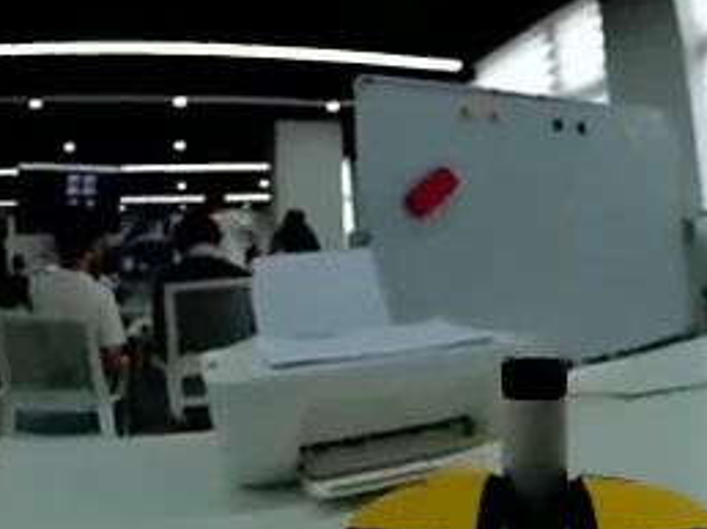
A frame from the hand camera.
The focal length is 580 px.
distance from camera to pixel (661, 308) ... 1.31m
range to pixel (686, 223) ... 1.35m
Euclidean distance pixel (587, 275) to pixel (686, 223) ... 0.39m
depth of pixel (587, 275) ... 1.23m
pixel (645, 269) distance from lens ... 1.29m
